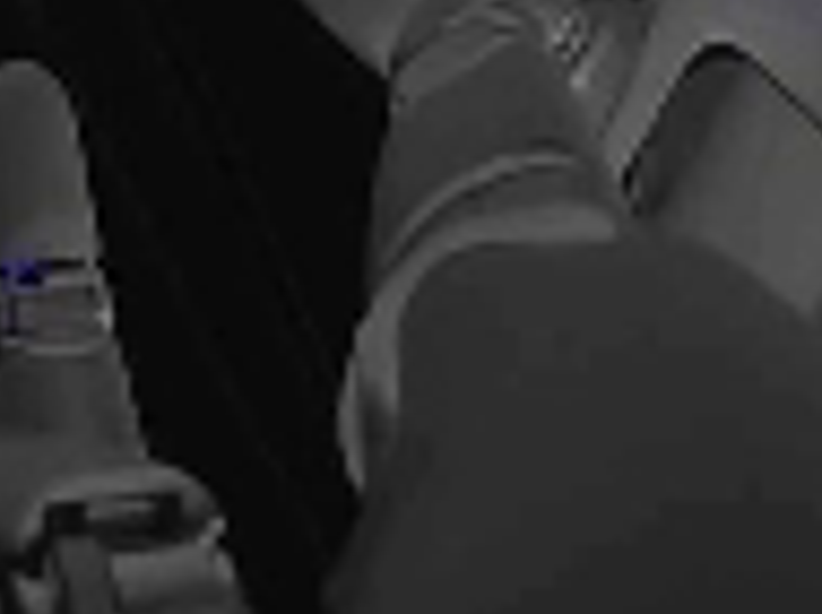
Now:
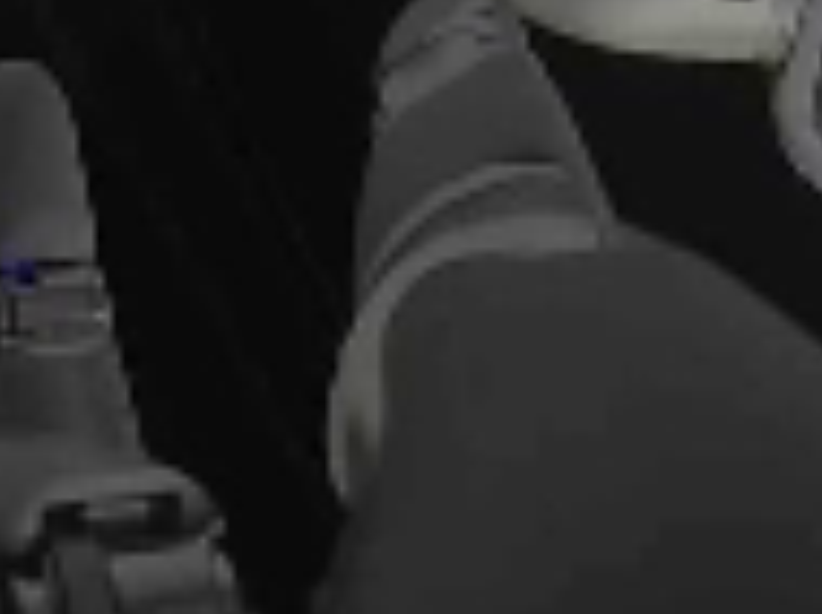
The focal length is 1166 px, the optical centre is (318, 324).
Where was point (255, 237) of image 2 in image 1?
[190, 164]
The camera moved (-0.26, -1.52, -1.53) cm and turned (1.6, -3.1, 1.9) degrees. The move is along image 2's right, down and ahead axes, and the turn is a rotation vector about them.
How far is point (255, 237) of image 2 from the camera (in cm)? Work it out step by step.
Same point in image 1: (190, 164)
Lens distortion: too large to triangulate
Depth ~ 85.0 cm
